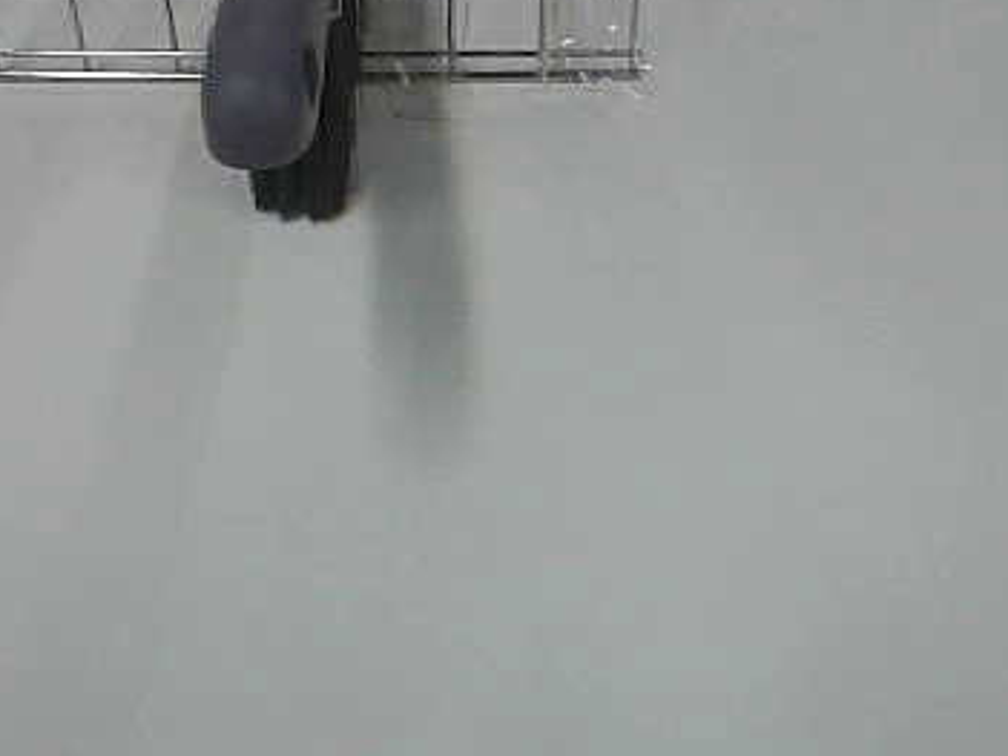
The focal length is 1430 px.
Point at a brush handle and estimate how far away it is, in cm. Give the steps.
Pixel: (268, 38)
Edges: (223, 3), (330, 25)
Apparent size = sqrt((330 - 223)^2 + (25 - 3)^2) = 109 px
Physical size: about 3.0 cm
Distance from the camera = focal length * physical size / apparent size = 1430 * 3.0 / 109 = 39.4 cm
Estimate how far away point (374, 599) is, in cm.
41.9
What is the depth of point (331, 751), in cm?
38.8
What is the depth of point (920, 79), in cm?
57.7
